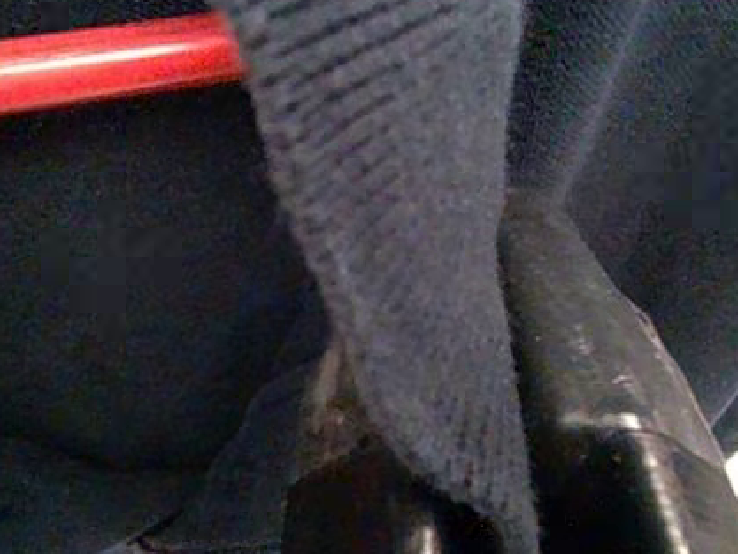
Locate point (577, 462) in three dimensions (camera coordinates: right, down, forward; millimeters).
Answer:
(16, 14, 56)

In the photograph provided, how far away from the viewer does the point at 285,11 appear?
2.32 inches

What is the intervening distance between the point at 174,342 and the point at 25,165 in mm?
37

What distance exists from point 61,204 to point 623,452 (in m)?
0.076

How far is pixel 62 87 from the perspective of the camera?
0.074 metres

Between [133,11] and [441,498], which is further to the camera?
[133,11]

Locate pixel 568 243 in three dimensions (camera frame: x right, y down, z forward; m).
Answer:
(0.021, -0.004, 0.074)

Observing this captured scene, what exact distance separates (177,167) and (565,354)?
0.057 m

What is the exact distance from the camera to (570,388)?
5.9 centimetres

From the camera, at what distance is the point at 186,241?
10.2 centimetres

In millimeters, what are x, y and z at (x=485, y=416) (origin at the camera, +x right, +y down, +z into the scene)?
(9, 11, 57)

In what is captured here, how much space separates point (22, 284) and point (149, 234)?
20 mm

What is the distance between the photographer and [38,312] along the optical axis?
0.342 ft

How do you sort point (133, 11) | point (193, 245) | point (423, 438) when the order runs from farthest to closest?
point (193, 245), point (133, 11), point (423, 438)

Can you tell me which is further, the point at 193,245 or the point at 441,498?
the point at 193,245

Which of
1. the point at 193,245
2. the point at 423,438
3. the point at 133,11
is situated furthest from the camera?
the point at 193,245

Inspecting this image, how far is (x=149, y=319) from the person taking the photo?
0.363 ft

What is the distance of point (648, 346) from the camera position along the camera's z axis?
0.064m

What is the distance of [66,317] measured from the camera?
106 millimetres

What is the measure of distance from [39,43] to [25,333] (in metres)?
0.049

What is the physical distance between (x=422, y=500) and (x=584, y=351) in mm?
19

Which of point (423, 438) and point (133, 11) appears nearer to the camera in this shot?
point (423, 438)

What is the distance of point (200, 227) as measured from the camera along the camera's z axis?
0.101m
